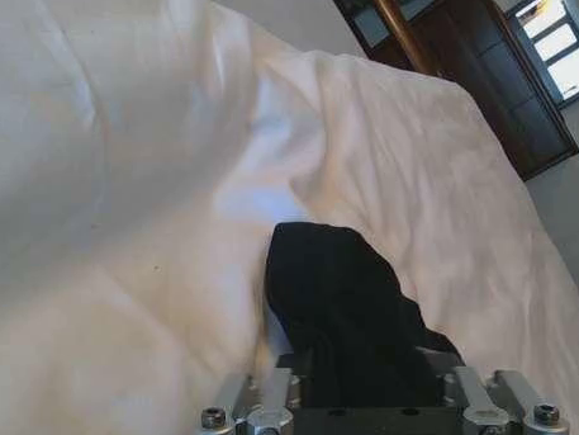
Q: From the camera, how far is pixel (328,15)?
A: ~135.5 centimetres
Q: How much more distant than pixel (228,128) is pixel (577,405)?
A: ~34.2 centimetres
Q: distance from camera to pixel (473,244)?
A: ~57.1 centimetres
